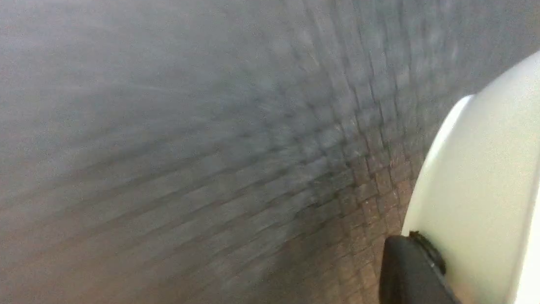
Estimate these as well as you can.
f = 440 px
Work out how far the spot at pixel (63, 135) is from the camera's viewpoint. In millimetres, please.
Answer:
144
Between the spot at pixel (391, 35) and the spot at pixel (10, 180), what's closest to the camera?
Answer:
spot at pixel (10, 180)
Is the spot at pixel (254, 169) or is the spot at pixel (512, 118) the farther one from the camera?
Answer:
spot at pixel (254, 169)
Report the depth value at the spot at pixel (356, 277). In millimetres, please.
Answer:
211
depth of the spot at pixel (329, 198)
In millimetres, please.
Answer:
196
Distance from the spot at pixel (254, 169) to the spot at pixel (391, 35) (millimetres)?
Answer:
81
